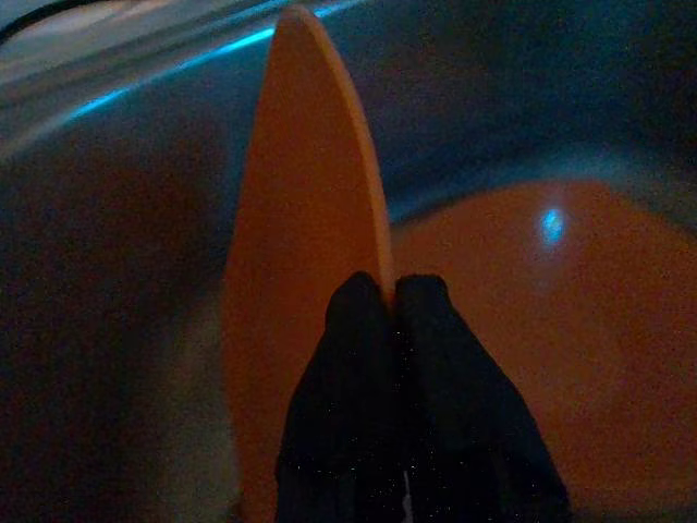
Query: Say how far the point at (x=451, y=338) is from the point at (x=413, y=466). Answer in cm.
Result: The point at (x=451, y=338) and the point at (x=413, y=466) are 2.0 cm apart.
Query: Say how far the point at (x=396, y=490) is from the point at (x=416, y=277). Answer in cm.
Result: The point at (x=396, y=490) and the point at (x=416, y=277) are 3.9 cm apart.
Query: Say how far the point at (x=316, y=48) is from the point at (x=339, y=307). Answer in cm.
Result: The point at (x=316, y=48) and the point at (x=339, y=307) are 7.5 cm apart.
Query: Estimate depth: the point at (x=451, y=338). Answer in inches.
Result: Measured from the camera, the point at (x=451, y=338) is 2.8 in away.
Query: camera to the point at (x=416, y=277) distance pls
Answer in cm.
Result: The point at (x=416, y=277) is at a depth of 8.7 cm.
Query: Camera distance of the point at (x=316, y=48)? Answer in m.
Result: The z-distance from the camera to the point at (x=316, y=48) is 0.118 m.
